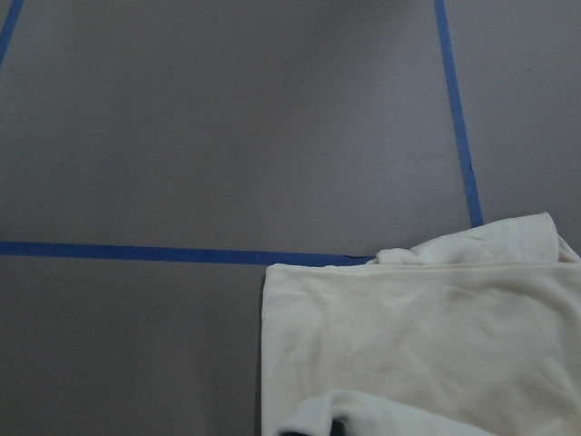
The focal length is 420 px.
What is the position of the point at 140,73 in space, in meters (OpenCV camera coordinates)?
(-0.131, -0.128, 0.366)

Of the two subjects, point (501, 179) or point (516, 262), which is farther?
point (501, 179)

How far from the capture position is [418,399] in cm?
27.0

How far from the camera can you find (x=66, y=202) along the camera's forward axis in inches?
12.53

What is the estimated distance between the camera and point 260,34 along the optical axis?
1.271ft

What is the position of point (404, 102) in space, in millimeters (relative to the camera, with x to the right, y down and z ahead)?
(98, -102, 364)

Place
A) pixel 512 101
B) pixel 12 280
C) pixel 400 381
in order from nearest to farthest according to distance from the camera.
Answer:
pixel 400 381
pixel 12 280
pixel 512 101

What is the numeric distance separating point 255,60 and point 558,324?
12.53 inches

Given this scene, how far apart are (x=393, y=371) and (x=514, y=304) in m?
0.10

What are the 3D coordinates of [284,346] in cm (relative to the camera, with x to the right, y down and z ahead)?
(-0.4, 8.3, 28.0)

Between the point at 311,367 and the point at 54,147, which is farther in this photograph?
the point at 54,147

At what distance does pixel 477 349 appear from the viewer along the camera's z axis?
28.5 centimetres

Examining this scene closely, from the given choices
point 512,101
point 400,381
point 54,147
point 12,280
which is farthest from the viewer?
point 512,101

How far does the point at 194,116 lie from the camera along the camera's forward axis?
35.1cm

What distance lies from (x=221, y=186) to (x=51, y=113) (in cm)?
15.8

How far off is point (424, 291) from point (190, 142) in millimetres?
213

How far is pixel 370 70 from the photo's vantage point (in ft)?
1.24

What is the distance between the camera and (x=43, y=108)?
13.72 inches

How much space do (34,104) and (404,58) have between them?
0.32 metres

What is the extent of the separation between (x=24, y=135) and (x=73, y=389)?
0.20 metres

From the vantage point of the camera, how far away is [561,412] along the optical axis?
274 mm

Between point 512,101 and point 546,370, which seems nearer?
point 546,370

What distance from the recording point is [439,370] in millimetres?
278
